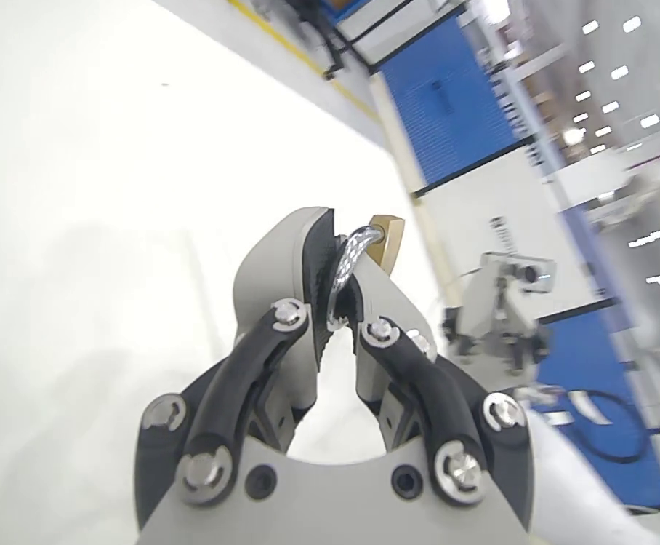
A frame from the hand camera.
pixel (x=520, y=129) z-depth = 2.66m
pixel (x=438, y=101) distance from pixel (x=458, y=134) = 0.39m
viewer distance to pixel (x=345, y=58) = 3.02m
